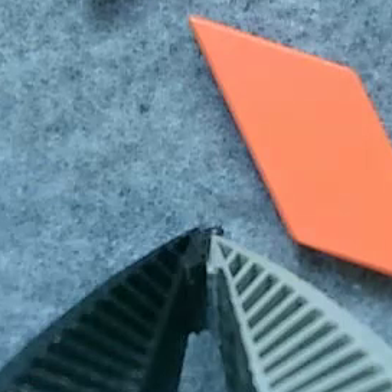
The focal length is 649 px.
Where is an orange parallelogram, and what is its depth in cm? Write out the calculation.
Pixel: (326, 155)
Edges: (265, 186), (383, 127)
Size in the image = sqrt((383 - 265)^2 + (186 - 127)^2) = 132 px
Actual size: about 2.5 cm
Distance = focal length * actual size / size in the image = 649 * 2.5 / 132 = 12.3 cm
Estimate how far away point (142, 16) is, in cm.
13.4
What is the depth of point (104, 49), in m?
0.134
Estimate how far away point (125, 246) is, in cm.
13.3
